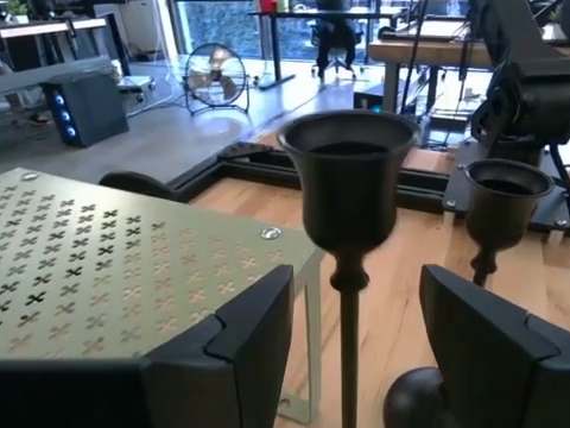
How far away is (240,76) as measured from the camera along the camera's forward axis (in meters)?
3.727

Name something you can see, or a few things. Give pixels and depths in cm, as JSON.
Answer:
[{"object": "green stand", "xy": [83, 257], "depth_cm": 17.4}]

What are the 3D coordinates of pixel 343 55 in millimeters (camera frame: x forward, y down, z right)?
(4179, -1739, 651)

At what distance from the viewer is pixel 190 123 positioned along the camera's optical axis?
11.871 feet

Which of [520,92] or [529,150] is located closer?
[520,92]

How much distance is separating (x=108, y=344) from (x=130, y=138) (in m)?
3.535

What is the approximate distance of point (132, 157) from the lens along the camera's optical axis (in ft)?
9.950

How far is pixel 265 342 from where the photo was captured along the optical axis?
7.6cm

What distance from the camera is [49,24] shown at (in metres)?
3.081

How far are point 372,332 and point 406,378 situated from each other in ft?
0.192

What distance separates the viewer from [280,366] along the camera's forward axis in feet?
0.293

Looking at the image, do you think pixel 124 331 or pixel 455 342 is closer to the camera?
pixel 455 342

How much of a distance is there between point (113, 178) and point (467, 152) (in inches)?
18.25

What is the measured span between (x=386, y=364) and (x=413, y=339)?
33 millimetres

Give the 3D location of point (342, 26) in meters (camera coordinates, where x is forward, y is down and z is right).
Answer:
(3.802, -1.868, 0.581)

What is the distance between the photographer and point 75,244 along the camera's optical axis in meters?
0.183

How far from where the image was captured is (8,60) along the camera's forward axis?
3.184 m
